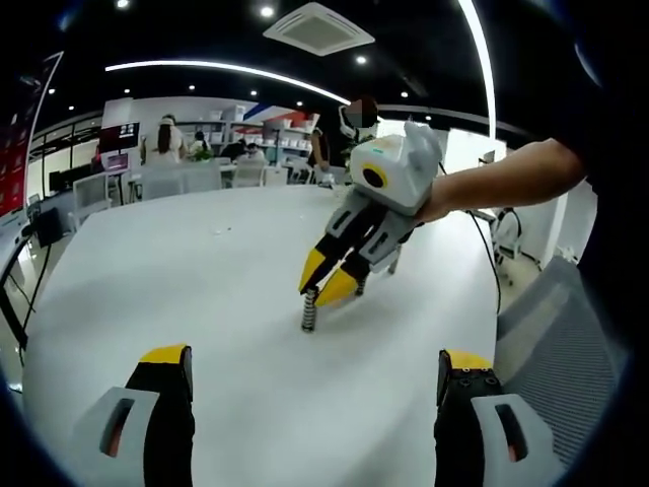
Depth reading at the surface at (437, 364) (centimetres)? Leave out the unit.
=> 19.5
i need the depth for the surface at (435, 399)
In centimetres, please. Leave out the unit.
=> 15.2
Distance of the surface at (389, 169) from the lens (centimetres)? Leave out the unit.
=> 16.0
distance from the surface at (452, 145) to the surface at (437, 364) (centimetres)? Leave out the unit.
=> 566.6
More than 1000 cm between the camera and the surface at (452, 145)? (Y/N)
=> N
